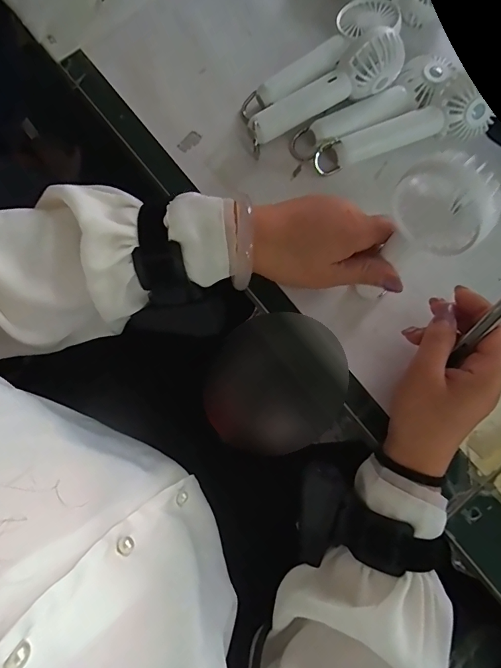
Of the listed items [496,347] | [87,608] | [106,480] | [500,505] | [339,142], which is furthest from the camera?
[339,142]

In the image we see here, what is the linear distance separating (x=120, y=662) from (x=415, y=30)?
0.557 m

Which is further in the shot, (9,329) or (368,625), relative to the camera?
(9,329)

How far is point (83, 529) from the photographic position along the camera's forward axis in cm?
21.0

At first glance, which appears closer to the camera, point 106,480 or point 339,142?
point 106,480

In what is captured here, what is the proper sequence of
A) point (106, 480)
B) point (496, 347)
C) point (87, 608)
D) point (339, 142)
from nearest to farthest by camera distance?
point (87, 608), point (106, 480), point (496, 347), point (339, 142)

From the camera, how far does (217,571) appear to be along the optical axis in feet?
0.900

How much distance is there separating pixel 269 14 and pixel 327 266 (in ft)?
0.968

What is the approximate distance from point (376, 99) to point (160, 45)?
8.43 inches

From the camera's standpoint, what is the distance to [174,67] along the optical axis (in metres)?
0.390

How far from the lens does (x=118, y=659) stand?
0.187m

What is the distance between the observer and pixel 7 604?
0.167 meters

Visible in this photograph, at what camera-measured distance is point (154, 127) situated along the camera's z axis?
38.0 centimetres

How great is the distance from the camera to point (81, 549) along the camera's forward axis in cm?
20.4

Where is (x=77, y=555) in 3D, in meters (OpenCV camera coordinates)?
(-0.085, 0.109, 0.201)

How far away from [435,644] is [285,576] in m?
0.111

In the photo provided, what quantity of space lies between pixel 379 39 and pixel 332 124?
0.233 feet

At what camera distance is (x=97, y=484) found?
0.231 meters

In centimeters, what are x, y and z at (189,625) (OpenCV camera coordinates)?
(-3.2, 15.2, 21.2)

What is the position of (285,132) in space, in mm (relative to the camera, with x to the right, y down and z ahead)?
(32, -183, 372)

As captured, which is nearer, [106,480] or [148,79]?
[106,480]

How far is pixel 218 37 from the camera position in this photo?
400mm
